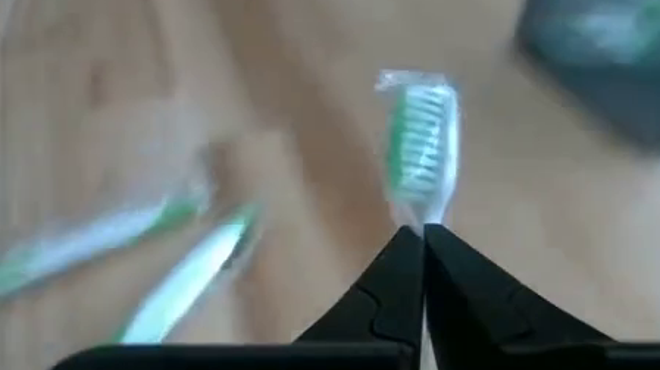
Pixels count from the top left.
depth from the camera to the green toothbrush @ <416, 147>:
4.4 inches.
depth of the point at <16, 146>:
8.9 inches.
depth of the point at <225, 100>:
9.8 inches.
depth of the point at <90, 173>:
8.7 inches.
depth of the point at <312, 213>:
8.4 inches.
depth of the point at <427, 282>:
3.4 inches.
